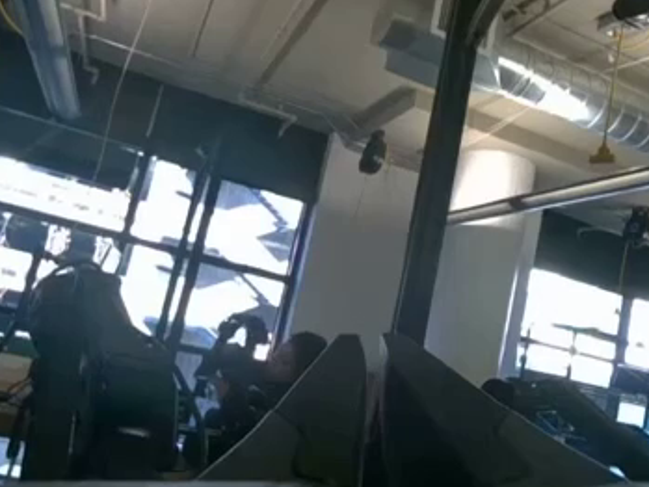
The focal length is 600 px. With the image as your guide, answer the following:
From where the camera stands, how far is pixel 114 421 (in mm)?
488

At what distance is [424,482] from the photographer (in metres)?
0.07

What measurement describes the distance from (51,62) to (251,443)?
403.0 cm

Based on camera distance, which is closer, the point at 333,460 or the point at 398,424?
the point at 333,460

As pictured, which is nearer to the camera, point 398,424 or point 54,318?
point 398,424

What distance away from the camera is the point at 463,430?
69mm

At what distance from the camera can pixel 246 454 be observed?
63 mm

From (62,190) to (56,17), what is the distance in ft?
5.63

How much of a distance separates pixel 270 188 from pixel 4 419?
336.5cm

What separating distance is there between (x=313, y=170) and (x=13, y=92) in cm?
238.6

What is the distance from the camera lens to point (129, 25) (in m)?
4.17

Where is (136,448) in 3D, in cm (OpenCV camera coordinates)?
(-15.4, 16.8, 49.0)

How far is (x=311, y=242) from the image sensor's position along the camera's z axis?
488.9 cm

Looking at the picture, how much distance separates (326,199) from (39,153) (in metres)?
2.24

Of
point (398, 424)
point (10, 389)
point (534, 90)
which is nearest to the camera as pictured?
point (398, 424)

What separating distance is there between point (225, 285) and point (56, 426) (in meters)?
4.14

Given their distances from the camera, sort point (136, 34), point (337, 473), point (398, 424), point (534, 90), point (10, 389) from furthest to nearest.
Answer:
1. point (136, 34)
2. point (534, 90)
3. point (10, 389)
4. point (398, 424)
5. point (337, 473)

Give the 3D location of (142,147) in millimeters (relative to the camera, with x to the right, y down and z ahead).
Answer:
(-1440, -755, 4739)

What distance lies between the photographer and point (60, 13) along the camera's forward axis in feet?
10.35

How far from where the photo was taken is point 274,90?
4.61 metres

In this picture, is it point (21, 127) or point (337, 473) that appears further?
point (21, 127)

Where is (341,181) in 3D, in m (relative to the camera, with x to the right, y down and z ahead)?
(0.136, -0.521, 5.045)

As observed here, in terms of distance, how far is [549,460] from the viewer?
6.2 centimetres
